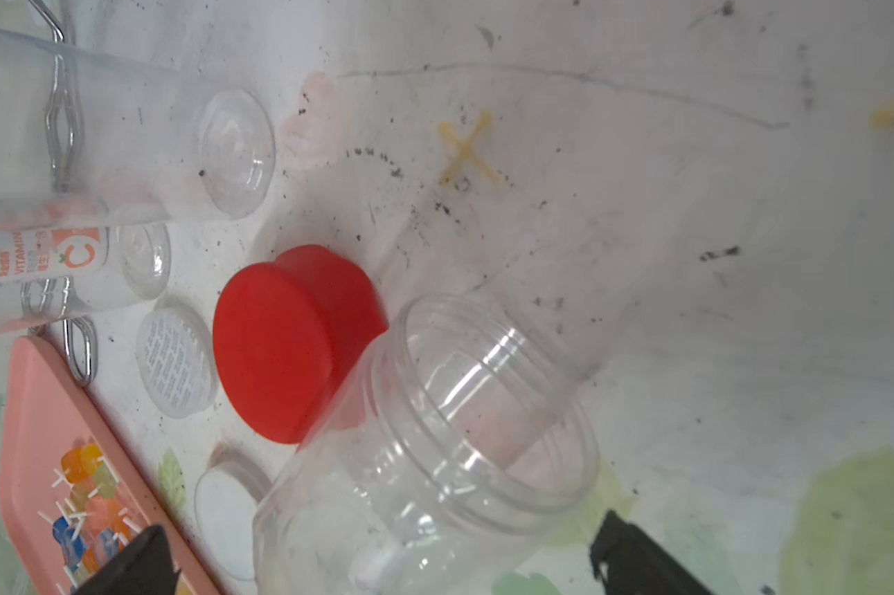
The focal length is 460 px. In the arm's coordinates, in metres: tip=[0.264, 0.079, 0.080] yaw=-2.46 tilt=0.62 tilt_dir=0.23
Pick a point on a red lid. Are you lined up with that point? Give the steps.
Red lid: pixel (298, 316)
Where the gripper would land, going straight down: (510, 405)
Error right in the picture ≈ -0.066 m
Error up in the picture ≈ 0.024 m
Picture right, in the arm's axes = (cos(yaw), sin(yaw)) = (cos(-2.46), sin(-2.46)) = (-0.777, -0.630)
Picture up, in the arm's axes = (-sin(yaw), cos(yaw)) = (0.630, -0.777)
Move = error right × picture right + error up × picture up = -0.066 × (-0.777, -0.630) + 0.024 × (0.630, -0.777) = (0.066, 0.023) m
Target = tip + move = (0.264, 0.079) + (0.066, 0.023) = (0.330, 0.102) m
Distance to move = √(0.066² + 0.023²) = 0.070 m
Lined up (within 0.02 m)? 0.070 ≥ 0.02, so no
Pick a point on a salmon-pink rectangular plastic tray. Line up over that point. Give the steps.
Salmon-pink rectangular plastic tray: pixel (76, 497)
Where the gripper would land, going straight down: (510, 405)
Error right in the picture ≈ -0.311 m
Error up in the picture ≈ -0.148 m
Picture right, in the arm's axes = (cos(yaw), sin(yaw)) = (cos(-2.46), sin(-2.46)) = (-0.777, -0.630)
Picture up, in the arm's axes = (-sin(yaw), cos(yaw)) = (0.630, -0.777)
Move = error right × picture right + error up × picture up = -0.311 × (-0.777, -0.630) + (-0.148) × (0.630, -0.777) = (0.148, 0.311) m
Target = tip + move = (0.264, 0.079) + (0.148, 0.311) = (0.412, 0.390) m
Distance to move = √(0.148² + 0.311²) = 0.344 m
Lined up before moving (within 0.02 m)? 0.344 ≥ 0.02, so no
